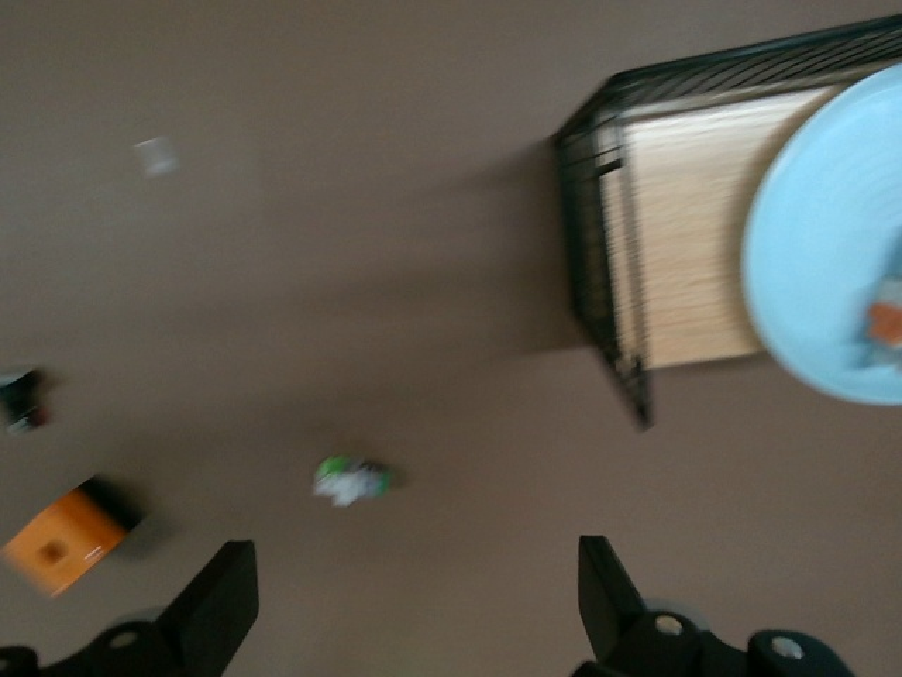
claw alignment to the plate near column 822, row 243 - 0.215 meters right; 0.106 meters up
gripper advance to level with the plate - 0.149 meters
